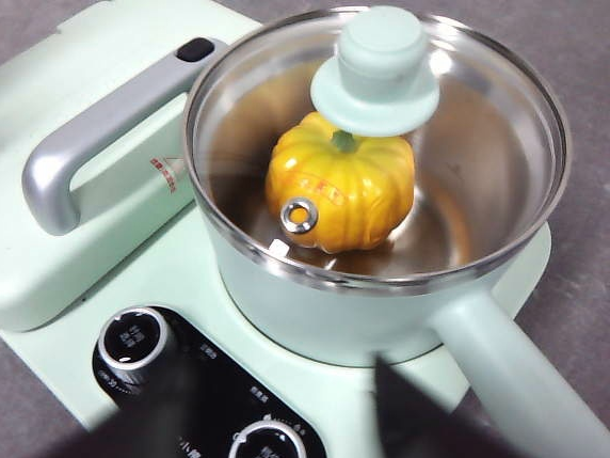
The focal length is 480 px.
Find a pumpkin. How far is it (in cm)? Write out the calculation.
Location: (354, 204)
Edge pixels: (268, 166), (411, 209)
Span in the image = √((411 − 268)² + (209 − 166)²) = 149 px
Real span ≈ 7.8 cm
Distance from the camera = focal length × real span / span in the image = 480 × 7.8 / 149 = 25.1 cm
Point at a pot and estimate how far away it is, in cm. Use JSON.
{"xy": [301, 310], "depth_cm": 19.4}
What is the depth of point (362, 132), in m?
0.179
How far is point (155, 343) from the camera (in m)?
0.227
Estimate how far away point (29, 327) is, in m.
0.250
